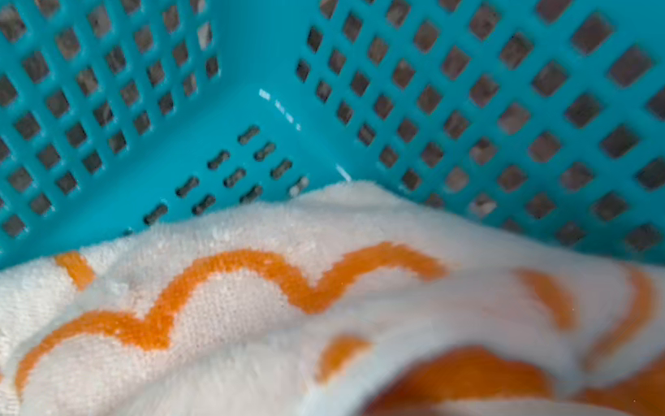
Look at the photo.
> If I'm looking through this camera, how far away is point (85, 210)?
In this image, the depth of point (85, 210) is roughly 0.177 m.
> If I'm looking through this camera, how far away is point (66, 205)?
In this image, the depth of point (66, 205) is roughly 0.169 m.
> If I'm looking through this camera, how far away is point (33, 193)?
In this image, the depth of point (33, 193) is roughly 0.156 m.
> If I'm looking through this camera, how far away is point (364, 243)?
In this image, the depth of point (364, 243) is roughly 0.131 m.
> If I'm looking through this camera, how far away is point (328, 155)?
In this image, the depth of point (328, 155) is roughly 0.199 m.
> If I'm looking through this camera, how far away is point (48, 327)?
In this image, the depth of point (48, 327) is roughly 0.128 m.
